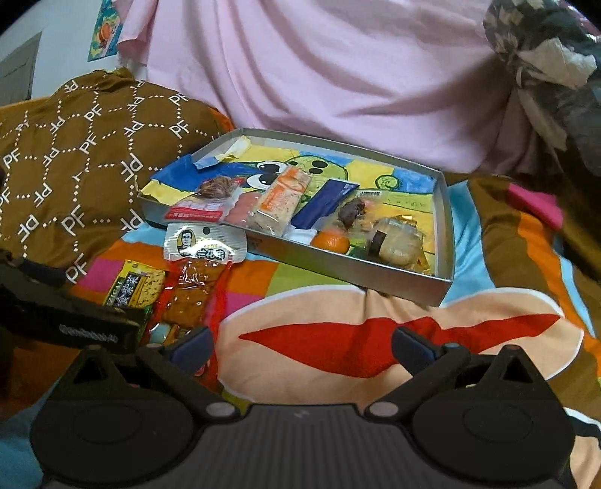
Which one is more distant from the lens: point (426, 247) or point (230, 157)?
point (230, 157)
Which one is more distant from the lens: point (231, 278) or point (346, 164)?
point (346, 164)
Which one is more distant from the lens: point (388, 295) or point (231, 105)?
point (231, 105)
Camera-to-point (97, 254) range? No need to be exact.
approx. 0.25 m
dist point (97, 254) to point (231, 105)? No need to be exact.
approx. 0.35 m
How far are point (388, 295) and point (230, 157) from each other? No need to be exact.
approx. 0.33 m
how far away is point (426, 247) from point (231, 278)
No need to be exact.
approx. 0.21 m
